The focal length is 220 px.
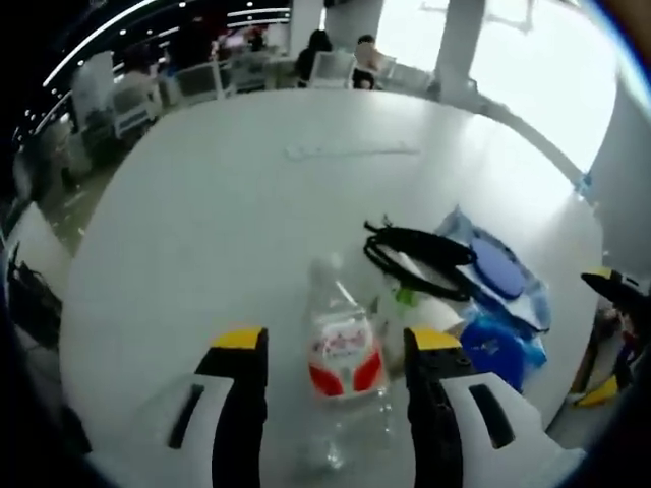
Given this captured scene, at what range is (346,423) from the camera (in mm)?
125

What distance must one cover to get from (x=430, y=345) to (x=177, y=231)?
0.291 metres

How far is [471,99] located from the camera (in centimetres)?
106.1

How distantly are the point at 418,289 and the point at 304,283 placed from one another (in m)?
0.108

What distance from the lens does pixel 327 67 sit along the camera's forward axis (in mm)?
1513

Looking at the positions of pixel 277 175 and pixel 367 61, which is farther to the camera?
pixel 367 61

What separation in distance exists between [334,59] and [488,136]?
1.556 meters

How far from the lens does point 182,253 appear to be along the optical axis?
8.14 inches

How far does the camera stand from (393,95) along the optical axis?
84.6 cm

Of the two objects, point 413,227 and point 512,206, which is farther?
point 512,206

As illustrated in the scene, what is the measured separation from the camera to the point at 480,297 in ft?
0.648

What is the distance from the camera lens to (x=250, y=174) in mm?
309

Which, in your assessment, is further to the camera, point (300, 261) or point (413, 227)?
point (413, 227)

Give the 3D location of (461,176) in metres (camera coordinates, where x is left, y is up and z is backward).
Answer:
(-0.266, 0.130, -0.384)

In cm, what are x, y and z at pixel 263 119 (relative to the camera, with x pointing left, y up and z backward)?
(18.0, 30.3, -47.0)

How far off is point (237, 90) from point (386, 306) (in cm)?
293.0

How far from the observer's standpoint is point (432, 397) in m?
0.048

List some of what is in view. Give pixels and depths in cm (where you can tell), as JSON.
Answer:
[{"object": "pale cup", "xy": [427, 308], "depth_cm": 13.4}, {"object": "coiled black cable", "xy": [422, 254]}, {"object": "clear plastic bottle", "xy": [344, 371]}, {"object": "thin white strip", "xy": [351, 150], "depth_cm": 38.2}, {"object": "white round table", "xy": [224, 203], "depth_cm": 26.3}, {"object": "blue tissue pack", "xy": [498, 348], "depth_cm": 14.1}]
